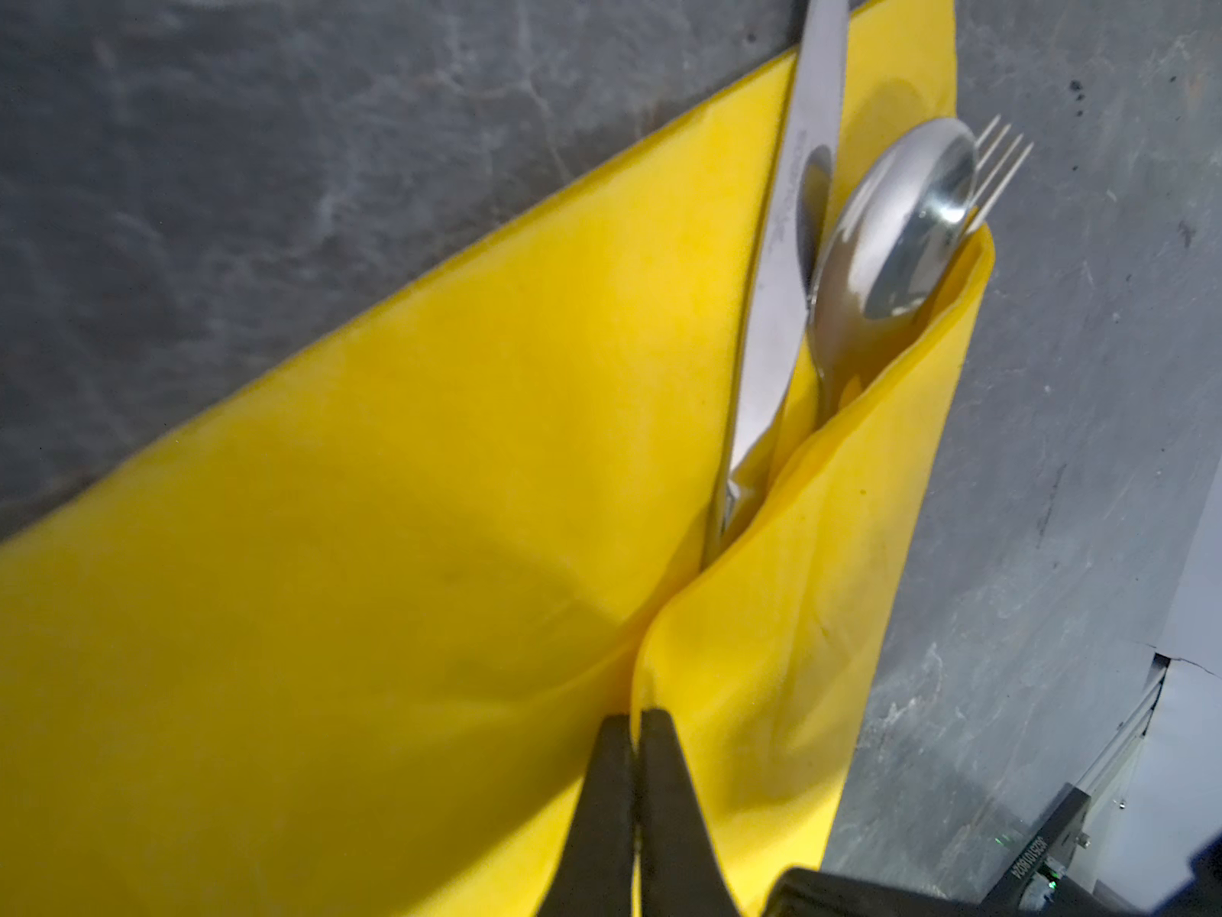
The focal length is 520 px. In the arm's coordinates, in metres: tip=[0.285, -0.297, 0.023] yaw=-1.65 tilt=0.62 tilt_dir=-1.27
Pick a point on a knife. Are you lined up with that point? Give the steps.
Knife: pixel (786, 262)
Going straight down, the gripper lands at: (603, 728)
Error right in the image ≈ 0.036 m
Error up in the image ≈ 0.080 m
Image right, in the arm's axes = (cos(yaw), sin(yaw)) = (cos(-1.65), sin(-1.65)) = (-0.079, -0.997)
Image up, in the arm's axes = (-sin(yaw), cos(yaw)) = (0.997, -0.079)
Move = error right × image right + error up × image up = 0.036 × (-0.079, -0.997) + 0.080 × (0.997, -0.079) = (0.077, -0.042) m
Target = tip + move = (0.285, -0.297) + (0.077, -0.042) = (0.362, -0.339) m
Distance to move = √(0.077² + (-0.042)²) = 0.088 m
Lined up (within 0.02 m)? 0.088 ≥ 0.02, so no
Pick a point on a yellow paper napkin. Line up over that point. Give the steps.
Yellow paper napkin: pixel (373, 604)
Going straight down, the gripper lands at: (603, 728)
Error right in the image ≈ -0.036 m
Error up in the image ≈ 0.036 m
Image right, in the arm's axes = (cos(yaw), sin(yaw)) = (cos(-1.65), sin(-1.65)) = (-0.079, -0.997)
Image up, in the arm's axes = (-sin(yaw), cos(yaw)) = (0.997, -0.079)
Move = error right × image right + error up × image up = -0.036 × (-0.079, -0.997) + 0.036 × (0.997, -0.079) = (0.039, 0.033) m
Target = tip + move = (0.285, -0.297) + (0.039, 0.033) = (0.324, -0.264) m
Distance to move = √(0.039² + 0.033²) = 0.051 m
Lined up before the move (within 0.02 m)? 0.051 ≥ 0.02, so no
